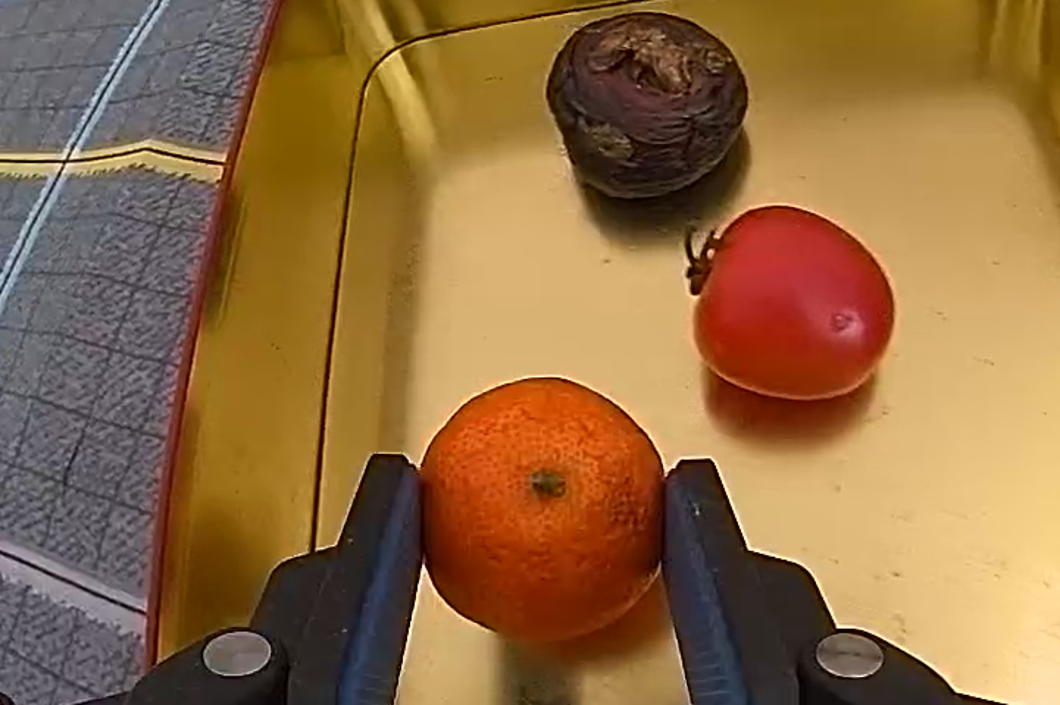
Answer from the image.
To back away from the gold tin at (1043, 514), should the gripper move toward the left or right side of the image?
A: left
B: right
=> A
If the small orange at (541, 530) slid into the red fruit at (796, 300), which way would the red fruit at (796, 300) get knocked from the camera's view, left or right?
A: right
B: left
=> A
First claim: the small orange at (541, 530) is nearer the camera than the wrinkled dark brown fruit at (649, 102). Second claim: the wrinkled dark brown fruit at (649, 102) is nearer the camera than the small orange at (541, 530). Which is false, the first claim or the second claim?
A: the first claim
B: the second claim
=> B
If you rotated this photo by 180 degrees, would the small orange at (541, 530) be the lower of the two, compared with the red fruit at (796, 300)?
A: no
B: yes
=> A
If you rotated this photo by 180 degrees, would the small orange at (541, 530) be the lower of the two, compared with the red fruit at (796, 300)?
A: no
B: yes
=> A
Suppose the gold tin at (1043, 514) gets nudged to the right in the picture; would it end up more centred?
A: no
B: yes
=> A
